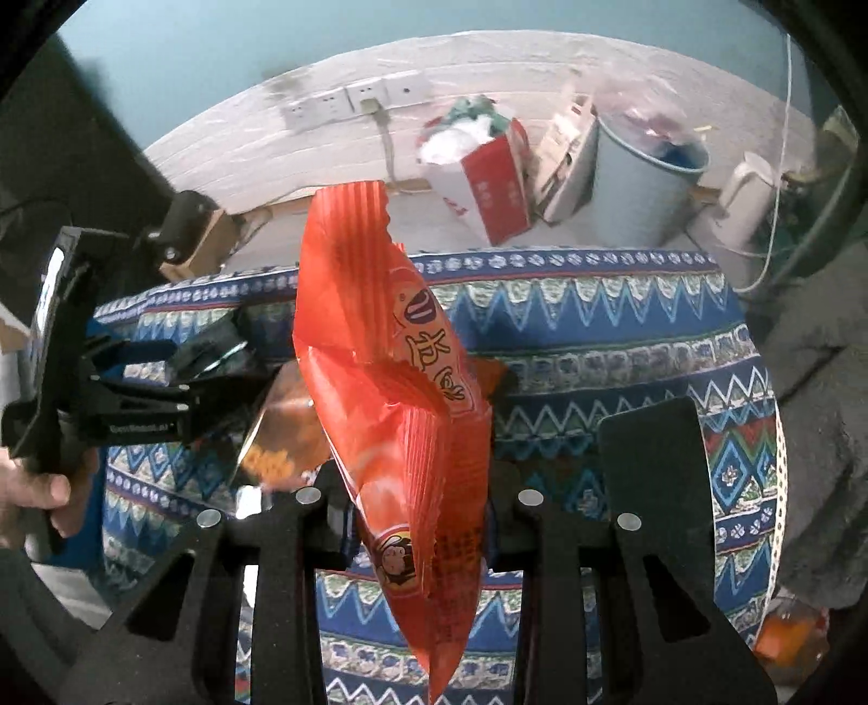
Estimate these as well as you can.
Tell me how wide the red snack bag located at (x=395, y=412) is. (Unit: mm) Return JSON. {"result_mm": 41}
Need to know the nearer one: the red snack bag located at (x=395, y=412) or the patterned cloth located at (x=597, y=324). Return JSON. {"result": "red snack bag"}
